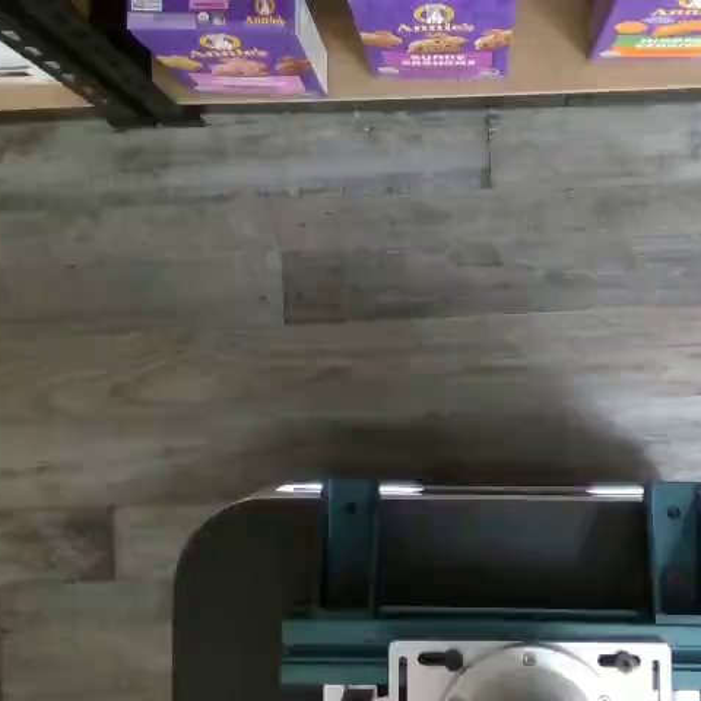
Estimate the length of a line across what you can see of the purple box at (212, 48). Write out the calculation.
Physical size ≈ 16.6 cm
Opposite edges: (146, 48), (323, 48)
Apparent size = 323 - 146 = 177 px
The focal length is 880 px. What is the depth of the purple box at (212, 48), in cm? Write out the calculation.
Depth = focal length · physical size / apparent size = 880 · 16.6 / 177 = 82.5 cm
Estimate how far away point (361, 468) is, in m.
0.99
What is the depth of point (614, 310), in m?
0.98
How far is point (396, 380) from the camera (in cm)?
99.0
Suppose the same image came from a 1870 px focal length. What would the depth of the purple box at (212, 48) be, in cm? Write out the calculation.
Depth = focal length · physical size / apparent size = 1870 · 16.6 / 177 = 175.4 cm
